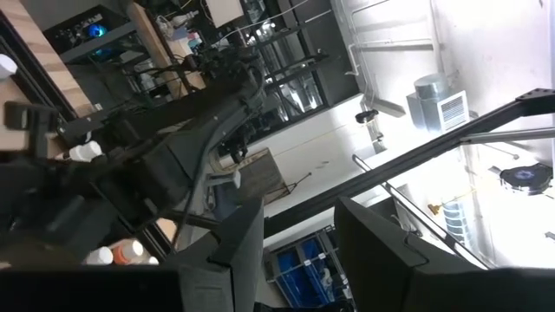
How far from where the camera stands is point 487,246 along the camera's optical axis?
339.6 cm

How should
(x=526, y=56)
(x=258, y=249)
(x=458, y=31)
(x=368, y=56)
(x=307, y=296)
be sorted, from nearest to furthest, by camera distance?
(x=258, y=249)
(x=526, y=56)
(x=458, y=31)
(x=368, y=56)
(x=307, y=296)

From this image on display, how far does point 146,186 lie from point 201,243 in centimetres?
24.3

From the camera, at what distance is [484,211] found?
127.11 inches

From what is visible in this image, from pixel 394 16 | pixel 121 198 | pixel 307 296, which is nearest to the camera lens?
pixel 121 198

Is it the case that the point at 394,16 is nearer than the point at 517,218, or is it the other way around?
the point at 517,218

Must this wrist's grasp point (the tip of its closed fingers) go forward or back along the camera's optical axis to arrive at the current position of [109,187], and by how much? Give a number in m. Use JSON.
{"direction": "forward", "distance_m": 0.163}

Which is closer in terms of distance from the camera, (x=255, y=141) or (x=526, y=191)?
(x=526, y=191)

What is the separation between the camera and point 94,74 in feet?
6.724

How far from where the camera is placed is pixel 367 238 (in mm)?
78

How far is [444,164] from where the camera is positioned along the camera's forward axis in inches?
140.12

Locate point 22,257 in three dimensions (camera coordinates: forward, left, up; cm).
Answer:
(24.8, 22.8, -8.8)

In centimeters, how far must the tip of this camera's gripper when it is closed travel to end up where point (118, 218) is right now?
25.1

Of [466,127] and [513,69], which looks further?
[513,69]

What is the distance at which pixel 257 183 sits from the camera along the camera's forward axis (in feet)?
9.626

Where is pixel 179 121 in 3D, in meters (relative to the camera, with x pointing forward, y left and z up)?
(0.537, 0.190, 0.071)

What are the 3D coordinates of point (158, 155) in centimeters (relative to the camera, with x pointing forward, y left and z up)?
(28.1, 12.1, 0.3)

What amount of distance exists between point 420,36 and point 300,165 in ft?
8.912

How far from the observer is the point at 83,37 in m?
2.061

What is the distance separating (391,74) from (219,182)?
2.959 meters

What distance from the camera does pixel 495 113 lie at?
2.235 feet

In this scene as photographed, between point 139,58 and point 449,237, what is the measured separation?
11.422 feet

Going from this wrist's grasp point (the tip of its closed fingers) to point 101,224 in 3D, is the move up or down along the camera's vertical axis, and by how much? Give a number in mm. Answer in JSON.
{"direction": "down", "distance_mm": 43}

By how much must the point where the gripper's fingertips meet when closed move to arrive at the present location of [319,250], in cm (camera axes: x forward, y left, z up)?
(497.8, -72.0, -163.6)

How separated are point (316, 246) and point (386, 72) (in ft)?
10.419

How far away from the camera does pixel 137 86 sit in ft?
8.651

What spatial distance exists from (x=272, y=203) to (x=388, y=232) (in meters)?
5.051
